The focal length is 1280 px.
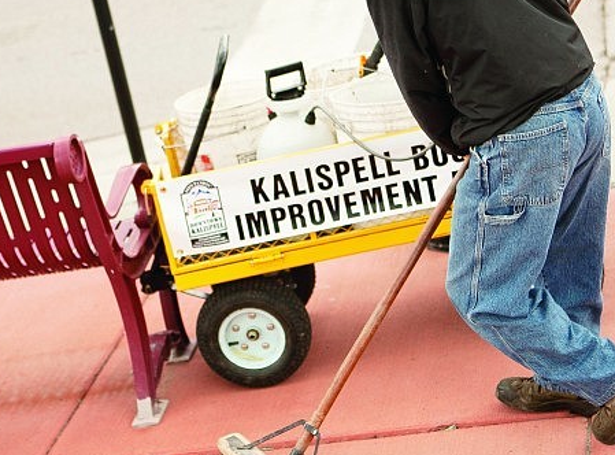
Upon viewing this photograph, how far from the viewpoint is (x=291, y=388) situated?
14.7 feet

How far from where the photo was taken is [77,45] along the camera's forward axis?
9.62m

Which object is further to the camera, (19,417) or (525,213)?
(19,417)

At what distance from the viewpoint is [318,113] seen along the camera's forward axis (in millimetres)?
4500

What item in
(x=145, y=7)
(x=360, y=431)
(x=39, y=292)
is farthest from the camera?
(x=145, y=7)

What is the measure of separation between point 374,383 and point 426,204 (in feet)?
2.09

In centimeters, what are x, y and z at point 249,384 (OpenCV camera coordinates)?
(-20, 55, 450)

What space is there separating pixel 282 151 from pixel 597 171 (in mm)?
1247

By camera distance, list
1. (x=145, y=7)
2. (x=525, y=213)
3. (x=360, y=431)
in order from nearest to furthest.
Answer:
(x=525, y=213) < (x=360, y=431) < (x=145, y=7)

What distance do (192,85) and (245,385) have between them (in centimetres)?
416

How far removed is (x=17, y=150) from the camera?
428cm

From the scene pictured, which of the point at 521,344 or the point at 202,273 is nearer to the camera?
the point at 521,344

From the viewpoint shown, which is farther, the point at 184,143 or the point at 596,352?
the point at 184,143

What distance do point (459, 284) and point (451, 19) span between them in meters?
0.78

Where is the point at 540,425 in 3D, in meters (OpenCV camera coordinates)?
(0.71, 0.60, 3.94)

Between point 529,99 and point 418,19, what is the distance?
35 centimetres

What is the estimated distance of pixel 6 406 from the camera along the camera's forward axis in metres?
4.79

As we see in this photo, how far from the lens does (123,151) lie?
7.34 m

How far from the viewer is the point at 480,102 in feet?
10.6

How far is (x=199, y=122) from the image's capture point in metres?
4.39

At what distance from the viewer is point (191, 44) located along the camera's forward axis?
917cm

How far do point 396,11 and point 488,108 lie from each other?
0.34m

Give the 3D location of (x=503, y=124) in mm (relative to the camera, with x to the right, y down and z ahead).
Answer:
(494, -261, 3231)
